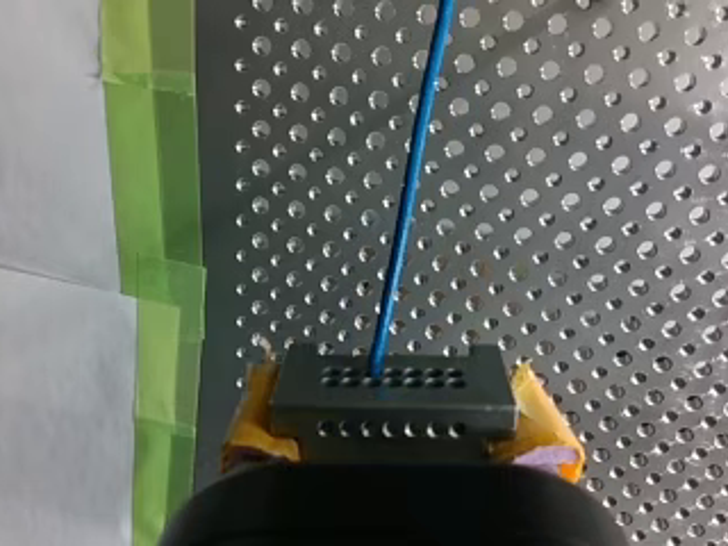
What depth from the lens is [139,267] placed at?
396 millimetres

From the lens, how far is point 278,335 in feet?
1.289

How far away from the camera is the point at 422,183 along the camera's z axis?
0.348 m

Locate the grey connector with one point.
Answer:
(392, 394)

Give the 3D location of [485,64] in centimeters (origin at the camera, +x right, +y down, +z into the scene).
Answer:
(5.7, -9.8, 32.5)

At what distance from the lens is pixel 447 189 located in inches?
13.77

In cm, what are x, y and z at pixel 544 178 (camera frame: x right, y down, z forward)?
(8.9, -4.6, 33.6)

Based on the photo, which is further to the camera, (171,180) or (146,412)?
(146,412)

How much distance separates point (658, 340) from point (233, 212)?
23.4cm

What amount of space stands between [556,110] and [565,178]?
1.30 inches

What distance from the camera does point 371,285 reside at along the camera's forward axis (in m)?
0.373

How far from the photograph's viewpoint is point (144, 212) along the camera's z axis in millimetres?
384

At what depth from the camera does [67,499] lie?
0.473 meters

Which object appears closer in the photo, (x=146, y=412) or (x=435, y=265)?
(x=435, y=265)

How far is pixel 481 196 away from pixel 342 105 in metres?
0.083

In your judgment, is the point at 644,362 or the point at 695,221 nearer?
the point at 695,221

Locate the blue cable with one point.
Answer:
(408, 194)

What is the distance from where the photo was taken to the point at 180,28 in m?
0.347

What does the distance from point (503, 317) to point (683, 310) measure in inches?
3.53
